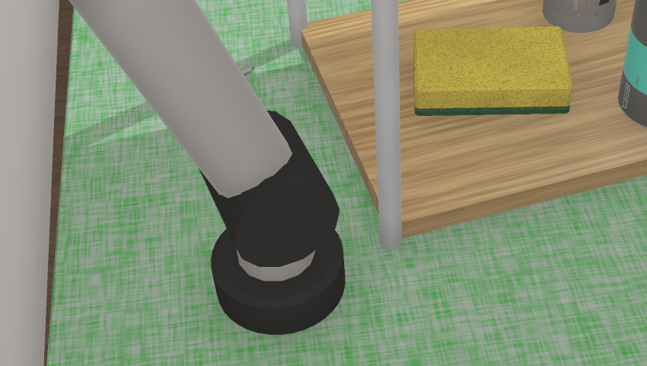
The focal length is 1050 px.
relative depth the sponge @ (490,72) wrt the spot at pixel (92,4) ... 11 in
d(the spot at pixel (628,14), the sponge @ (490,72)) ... 6 in
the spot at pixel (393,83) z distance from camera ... 24 in
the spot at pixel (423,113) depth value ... 30 in
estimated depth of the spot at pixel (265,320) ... 25 in
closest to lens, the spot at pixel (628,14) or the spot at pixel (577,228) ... the spot at pixel (577,228)
